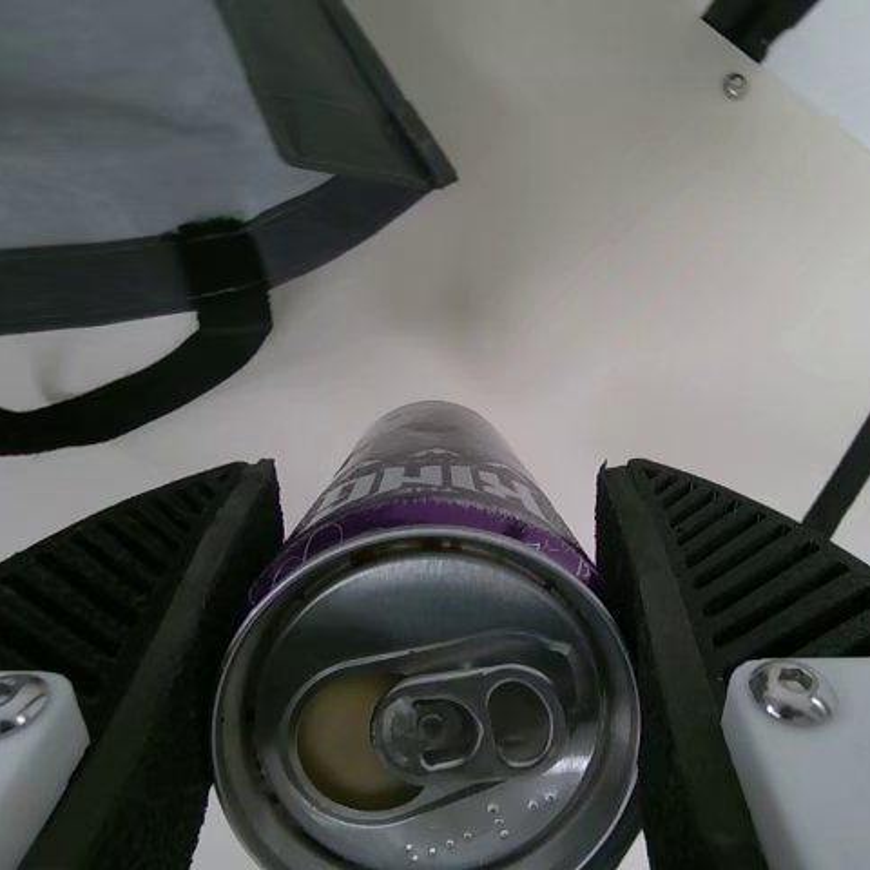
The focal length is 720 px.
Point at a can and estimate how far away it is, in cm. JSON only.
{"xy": [425, 707], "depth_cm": 8.5}
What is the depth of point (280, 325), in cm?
34.1
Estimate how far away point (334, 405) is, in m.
0.343
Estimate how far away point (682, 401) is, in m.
0.366
